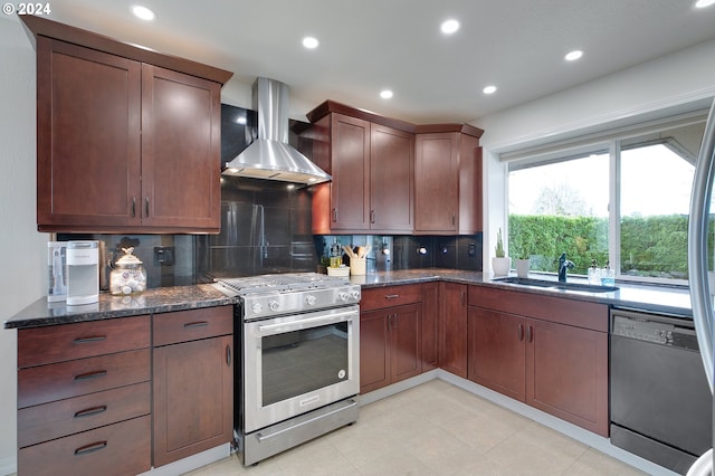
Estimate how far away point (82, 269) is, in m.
1.78
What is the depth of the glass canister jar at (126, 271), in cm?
210.7
